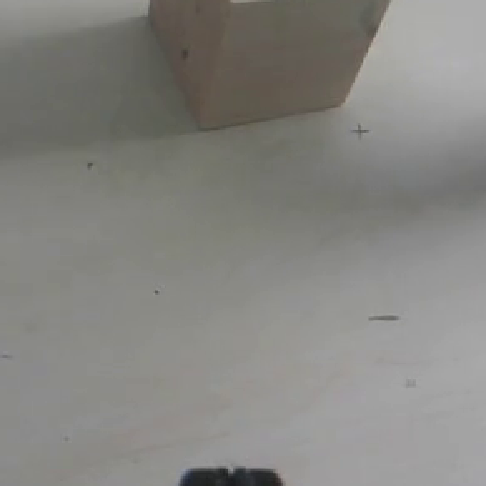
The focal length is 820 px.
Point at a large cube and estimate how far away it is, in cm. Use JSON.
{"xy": [260, 50], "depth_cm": 35.7}
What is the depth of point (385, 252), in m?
0.380
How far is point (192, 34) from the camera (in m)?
0.372
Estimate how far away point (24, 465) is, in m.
0.306
